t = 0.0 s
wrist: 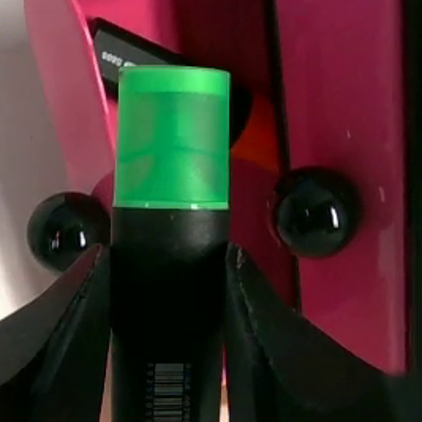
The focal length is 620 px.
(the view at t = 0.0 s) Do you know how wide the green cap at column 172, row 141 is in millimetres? 25
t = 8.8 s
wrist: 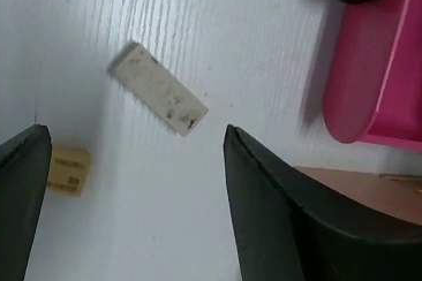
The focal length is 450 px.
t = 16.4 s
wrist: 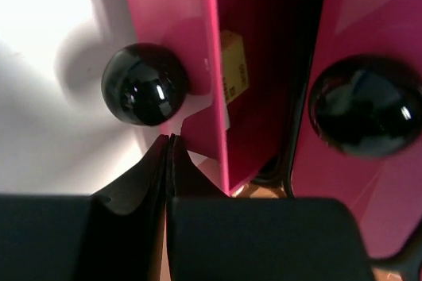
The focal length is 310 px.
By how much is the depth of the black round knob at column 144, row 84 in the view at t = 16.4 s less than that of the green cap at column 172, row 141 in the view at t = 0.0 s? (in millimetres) 35
